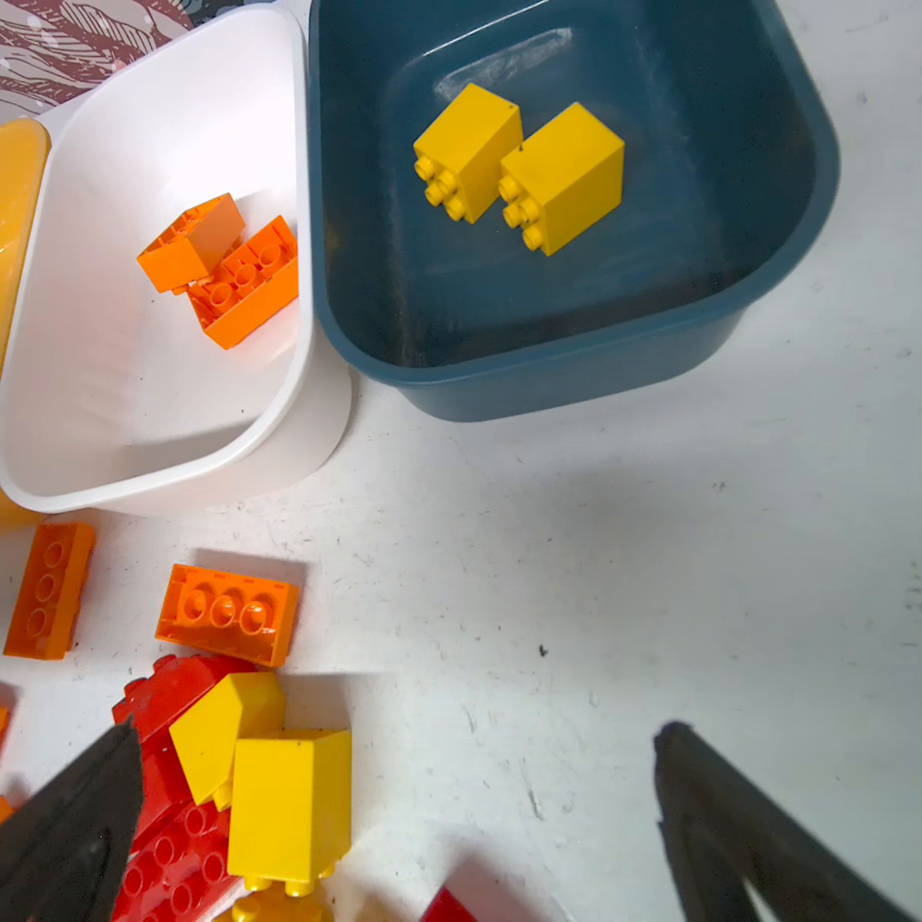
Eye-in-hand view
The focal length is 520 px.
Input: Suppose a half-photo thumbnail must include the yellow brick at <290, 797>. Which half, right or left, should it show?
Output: left
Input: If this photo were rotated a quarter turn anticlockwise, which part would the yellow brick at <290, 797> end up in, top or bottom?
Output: bottom
